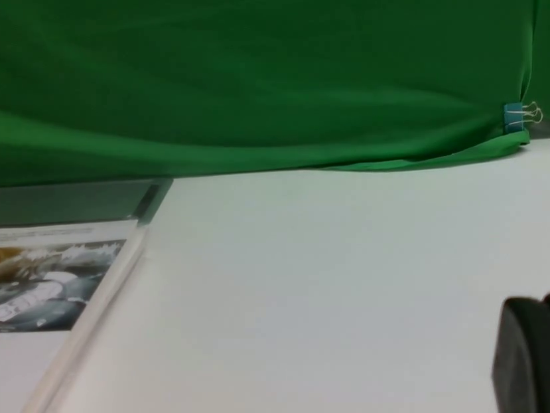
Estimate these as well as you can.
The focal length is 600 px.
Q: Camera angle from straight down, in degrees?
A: 63
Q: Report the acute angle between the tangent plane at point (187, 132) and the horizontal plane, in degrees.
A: 89
